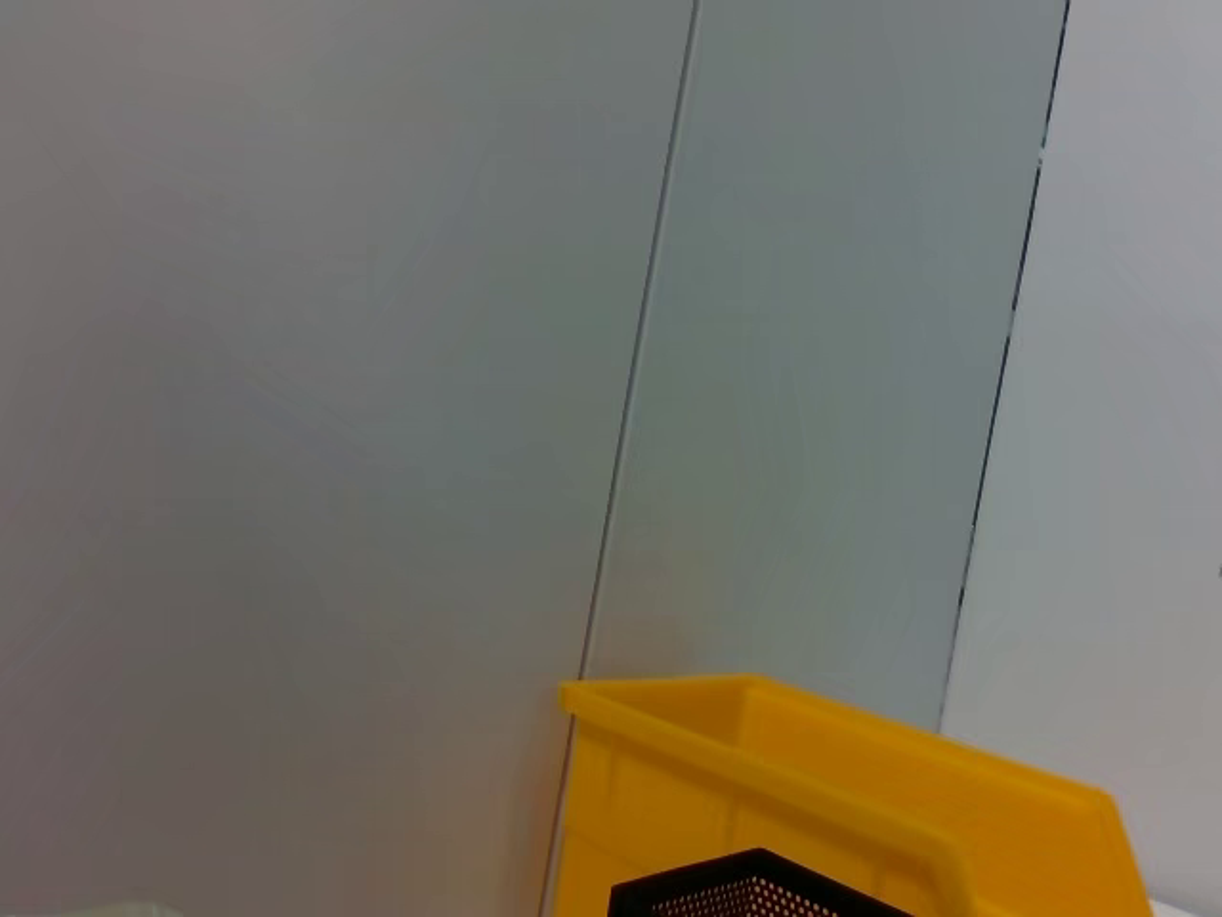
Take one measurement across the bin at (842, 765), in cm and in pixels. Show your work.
Actual size: about 22.0 cm
Edges: (568, 796), (1108, 796)
Size in pixels = 1108 - 568 = 540 px
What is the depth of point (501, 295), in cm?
46.5
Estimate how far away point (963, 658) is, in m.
0.828
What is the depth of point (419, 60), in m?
0.423
